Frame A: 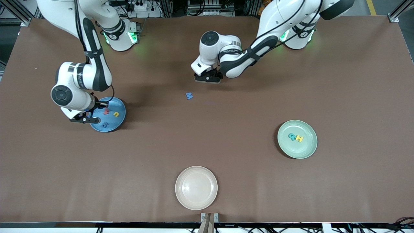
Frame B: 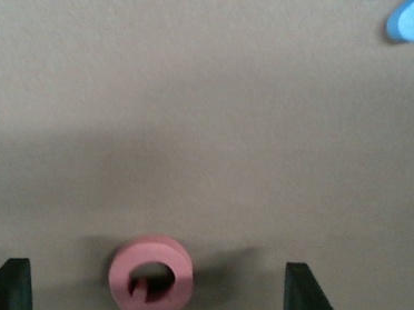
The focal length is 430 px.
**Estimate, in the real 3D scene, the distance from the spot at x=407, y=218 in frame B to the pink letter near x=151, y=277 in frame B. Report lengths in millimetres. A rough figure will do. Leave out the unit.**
103

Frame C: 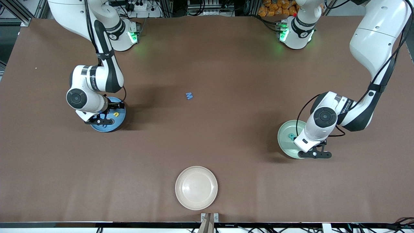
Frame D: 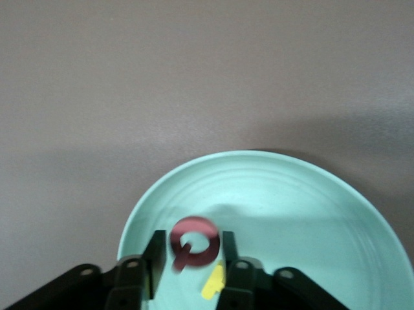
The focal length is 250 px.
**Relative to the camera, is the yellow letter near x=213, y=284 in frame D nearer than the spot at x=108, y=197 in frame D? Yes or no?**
Yes

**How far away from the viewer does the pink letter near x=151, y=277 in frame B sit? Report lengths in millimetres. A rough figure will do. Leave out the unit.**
174

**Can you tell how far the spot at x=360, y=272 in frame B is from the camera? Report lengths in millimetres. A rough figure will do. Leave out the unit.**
180

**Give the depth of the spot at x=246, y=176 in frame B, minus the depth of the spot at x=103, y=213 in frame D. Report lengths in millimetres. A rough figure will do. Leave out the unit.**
-56

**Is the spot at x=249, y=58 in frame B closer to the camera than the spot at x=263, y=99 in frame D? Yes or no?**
Yes

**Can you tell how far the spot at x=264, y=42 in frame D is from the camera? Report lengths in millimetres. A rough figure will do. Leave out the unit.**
178

